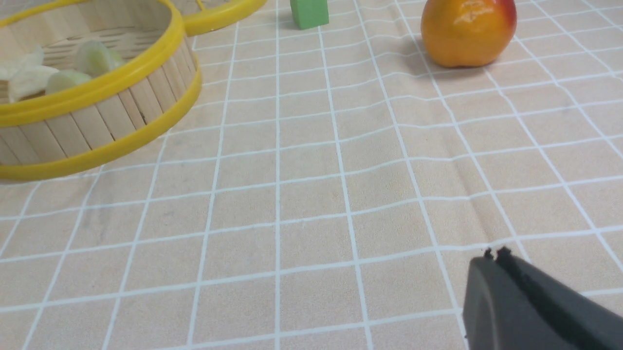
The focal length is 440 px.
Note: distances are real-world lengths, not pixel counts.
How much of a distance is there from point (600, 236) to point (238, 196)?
0.23 meters

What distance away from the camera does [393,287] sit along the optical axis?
24.9cm

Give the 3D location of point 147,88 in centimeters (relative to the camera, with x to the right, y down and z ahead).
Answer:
(-13.9, -7.6, 35.6)

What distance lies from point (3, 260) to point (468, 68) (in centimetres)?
39.4

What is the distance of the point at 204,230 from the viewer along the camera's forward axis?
0.30 meters

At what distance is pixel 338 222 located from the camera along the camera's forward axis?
288 millimetres

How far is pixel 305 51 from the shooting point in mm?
460

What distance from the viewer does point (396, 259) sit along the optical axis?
0.26 m

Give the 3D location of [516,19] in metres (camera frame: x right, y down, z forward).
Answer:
(0.160, -0.135, 0.364)

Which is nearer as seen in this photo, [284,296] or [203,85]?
[284,296]

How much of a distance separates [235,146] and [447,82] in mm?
192

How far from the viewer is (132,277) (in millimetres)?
278

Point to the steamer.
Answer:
(97, 121)

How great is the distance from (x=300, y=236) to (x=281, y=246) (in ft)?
0.04

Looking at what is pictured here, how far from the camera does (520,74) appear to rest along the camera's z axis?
1.255 ft

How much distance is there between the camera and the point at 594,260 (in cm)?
24.6

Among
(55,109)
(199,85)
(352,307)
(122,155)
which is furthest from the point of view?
(199,85)

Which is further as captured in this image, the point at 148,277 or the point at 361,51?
the point at 361,51
